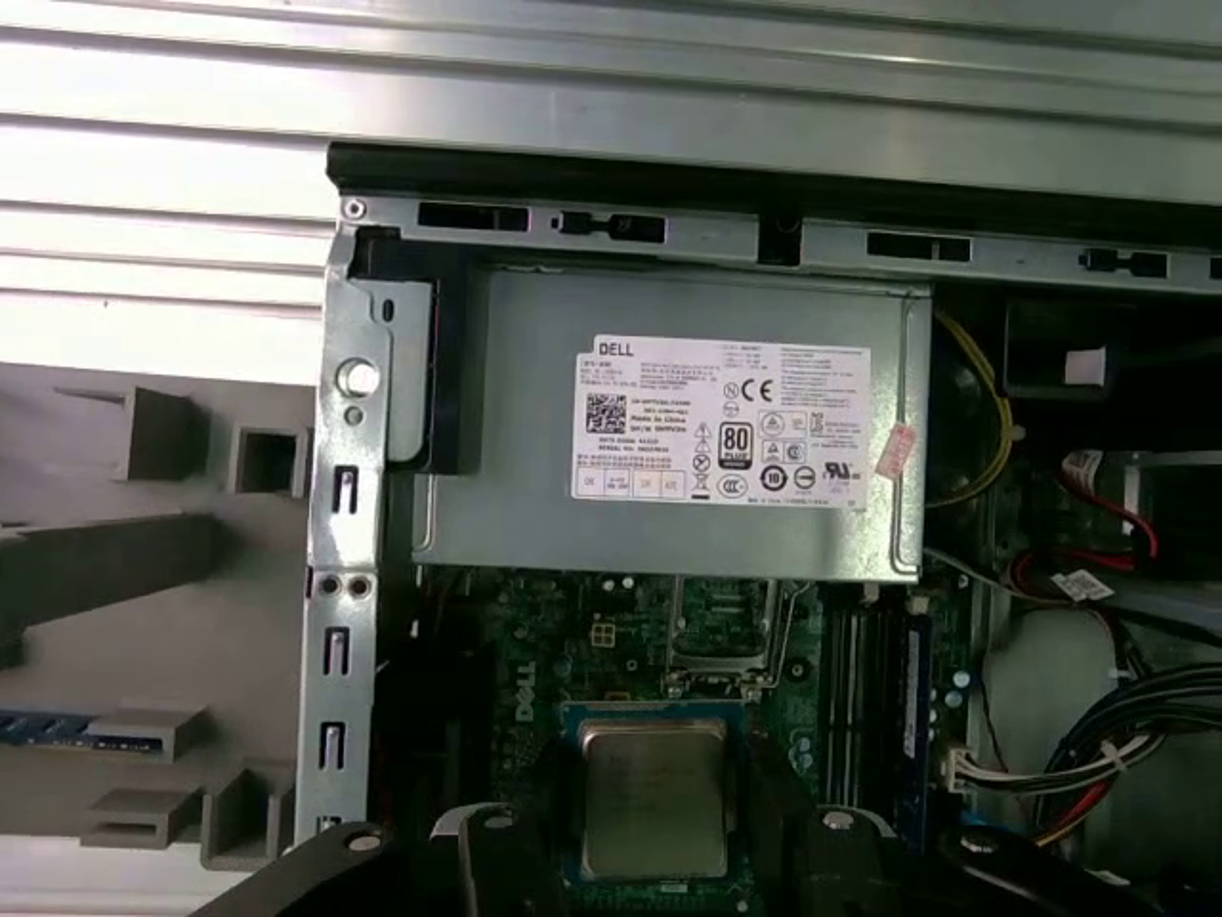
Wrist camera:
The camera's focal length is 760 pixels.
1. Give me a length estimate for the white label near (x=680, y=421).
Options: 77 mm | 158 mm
77 mm
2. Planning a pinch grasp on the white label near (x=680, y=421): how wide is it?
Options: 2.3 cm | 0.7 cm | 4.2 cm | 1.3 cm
4.2 cm
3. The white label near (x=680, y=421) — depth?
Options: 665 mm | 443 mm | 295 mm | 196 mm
196 mm
